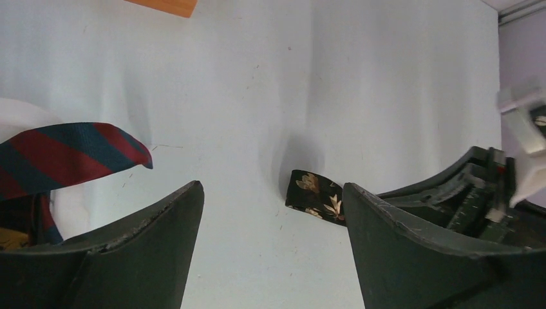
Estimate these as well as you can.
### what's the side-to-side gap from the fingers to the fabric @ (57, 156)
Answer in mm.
left 124

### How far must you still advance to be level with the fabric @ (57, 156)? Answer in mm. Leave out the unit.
20

